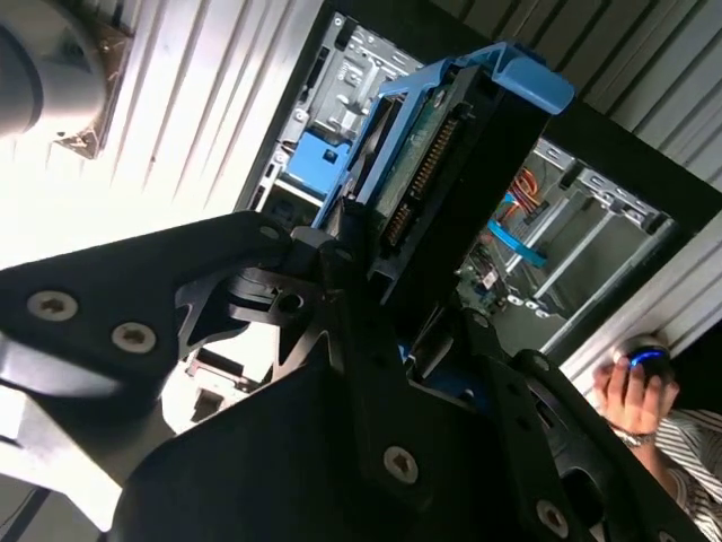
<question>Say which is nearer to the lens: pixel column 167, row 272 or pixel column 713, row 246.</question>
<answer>Pixel column 167, row 272.</answer>
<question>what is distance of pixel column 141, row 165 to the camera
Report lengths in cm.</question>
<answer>55.4 cm.</answer>
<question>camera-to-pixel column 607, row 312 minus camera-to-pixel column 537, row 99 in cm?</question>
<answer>31.9 cm.</answer>
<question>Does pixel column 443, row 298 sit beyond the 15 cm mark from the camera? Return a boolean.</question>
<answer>False</answer>
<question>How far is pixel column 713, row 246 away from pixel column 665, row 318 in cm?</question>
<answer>11.8 cm.</answer>
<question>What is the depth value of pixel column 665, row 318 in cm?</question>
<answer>63.1 cm.</answer>
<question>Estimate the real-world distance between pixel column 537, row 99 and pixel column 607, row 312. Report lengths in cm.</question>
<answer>38.2 cm.</answer>
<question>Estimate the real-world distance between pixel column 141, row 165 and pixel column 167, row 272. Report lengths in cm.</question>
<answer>54.2 cm.</answer>
